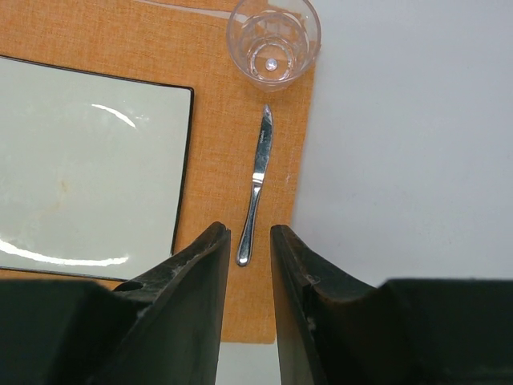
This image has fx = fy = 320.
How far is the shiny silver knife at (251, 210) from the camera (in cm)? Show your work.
Real size ≈ 18.1 cm
Edges: (241, 266), (270, 111)
Size in the image = √((270 − 241)² + (266 − 111)²) = 158 px
Depth = focal length × real size / size in the image = 320 × 18.1 / 158 = 36.7 cm
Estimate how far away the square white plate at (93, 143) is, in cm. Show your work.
Real size ≈ 21.6 cm
Edges: (78, 273), (97, 74)
Size in the image = √((97 − 78)² + (273 − 74)²) = 200 px
Depth = focal length × real size / size in the image = 320 × 21.6 / 200 = 34.6 cm
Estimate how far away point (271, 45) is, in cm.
36.3
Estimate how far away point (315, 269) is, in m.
0.089
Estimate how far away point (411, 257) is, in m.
0.399
